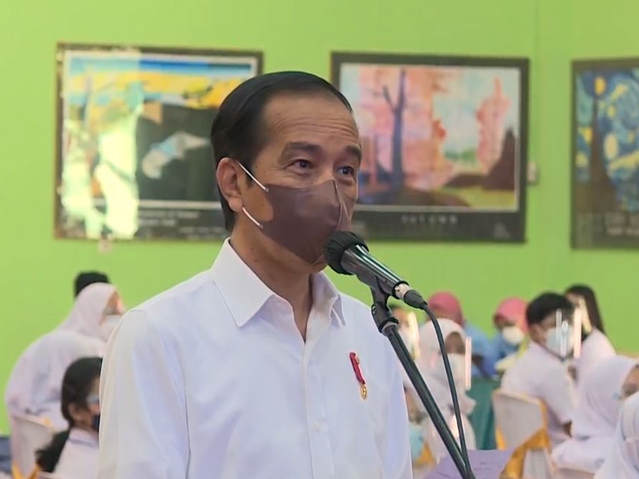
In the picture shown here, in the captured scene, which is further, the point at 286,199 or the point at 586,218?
the point at 586,218

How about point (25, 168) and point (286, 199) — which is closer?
point (286, 199)

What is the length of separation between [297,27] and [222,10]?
0.55m

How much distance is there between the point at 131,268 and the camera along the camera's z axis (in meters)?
15.4

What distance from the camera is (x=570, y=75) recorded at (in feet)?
53.8

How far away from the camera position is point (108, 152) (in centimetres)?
1531

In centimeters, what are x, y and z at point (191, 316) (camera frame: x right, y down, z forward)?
(-17, 10, 315)

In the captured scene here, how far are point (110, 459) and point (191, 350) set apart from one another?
0.19 meters

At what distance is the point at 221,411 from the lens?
9.99ft

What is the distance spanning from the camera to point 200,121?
15.4 m

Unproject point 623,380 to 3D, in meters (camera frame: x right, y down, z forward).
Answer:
(1.35, 0.63, 10.80)

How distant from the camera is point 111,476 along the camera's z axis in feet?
9.77

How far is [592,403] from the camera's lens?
35.7 feet

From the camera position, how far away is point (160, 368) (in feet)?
9.95

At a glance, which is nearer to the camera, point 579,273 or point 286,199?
point 286,199

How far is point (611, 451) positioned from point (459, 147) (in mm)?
8121

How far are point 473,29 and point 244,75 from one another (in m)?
1.65

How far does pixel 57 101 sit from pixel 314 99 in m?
12.1

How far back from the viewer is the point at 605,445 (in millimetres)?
10516

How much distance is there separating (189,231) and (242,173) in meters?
12.2

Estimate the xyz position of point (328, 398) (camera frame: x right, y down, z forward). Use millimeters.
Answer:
(12, 212, 3225)
